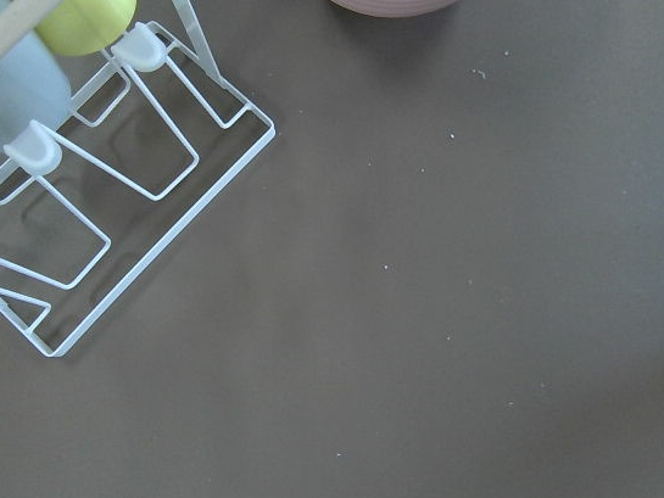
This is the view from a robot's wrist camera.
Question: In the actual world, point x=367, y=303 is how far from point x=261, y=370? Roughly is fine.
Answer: 3 in

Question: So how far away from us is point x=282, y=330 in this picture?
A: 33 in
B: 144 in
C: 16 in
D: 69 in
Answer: C

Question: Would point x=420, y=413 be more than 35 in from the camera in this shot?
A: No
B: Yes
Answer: A

